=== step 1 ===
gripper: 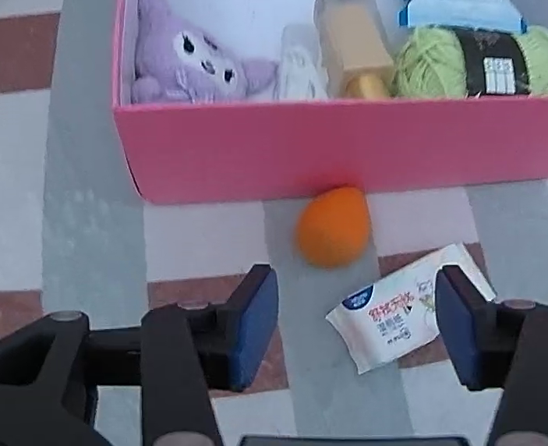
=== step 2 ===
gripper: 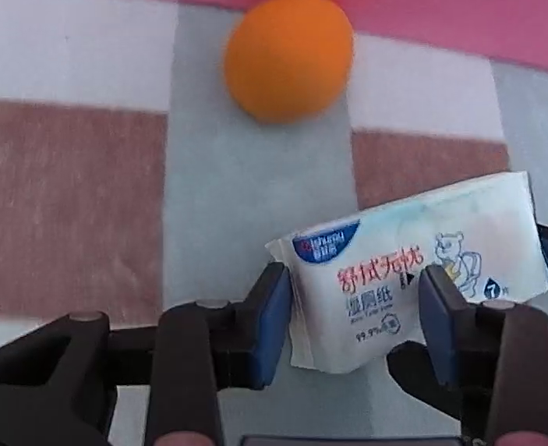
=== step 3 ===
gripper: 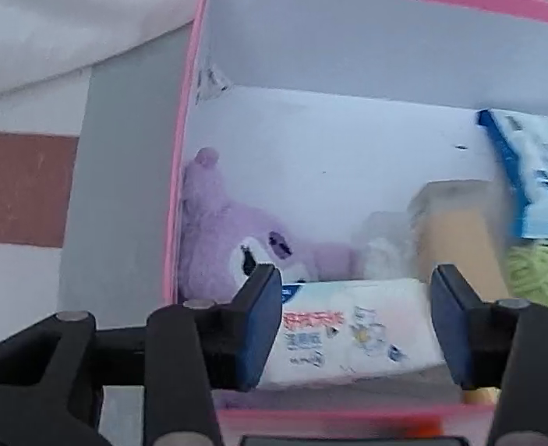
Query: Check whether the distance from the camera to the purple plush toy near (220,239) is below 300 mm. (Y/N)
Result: Y.
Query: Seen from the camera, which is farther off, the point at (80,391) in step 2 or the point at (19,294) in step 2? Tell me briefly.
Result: It would be the point at (19,294) in step 2.
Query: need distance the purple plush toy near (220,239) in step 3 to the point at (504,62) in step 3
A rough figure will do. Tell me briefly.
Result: About 205 mm, straight-line.
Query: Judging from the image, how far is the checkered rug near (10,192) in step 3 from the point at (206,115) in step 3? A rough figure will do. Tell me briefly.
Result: roughly 127 mm
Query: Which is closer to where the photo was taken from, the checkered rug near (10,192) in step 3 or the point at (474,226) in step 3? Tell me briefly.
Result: Going with the point at (474,226) in step 3.
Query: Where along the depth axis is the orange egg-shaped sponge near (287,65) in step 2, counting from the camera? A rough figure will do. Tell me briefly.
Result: Close to 171 mm.
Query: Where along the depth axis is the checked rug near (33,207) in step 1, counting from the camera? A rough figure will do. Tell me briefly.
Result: It's roughly 345 mm from the lens.
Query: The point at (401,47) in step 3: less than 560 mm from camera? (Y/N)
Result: Y.
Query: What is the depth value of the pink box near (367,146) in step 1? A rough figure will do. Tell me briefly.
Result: 300 mm from the camera.
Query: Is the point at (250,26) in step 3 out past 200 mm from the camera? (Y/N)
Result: Y.
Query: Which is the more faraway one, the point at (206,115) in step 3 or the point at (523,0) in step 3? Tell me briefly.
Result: The point at (206,115) in step 3 sits farther back.
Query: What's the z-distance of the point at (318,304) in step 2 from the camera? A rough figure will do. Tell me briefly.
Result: Close to 149 mm.
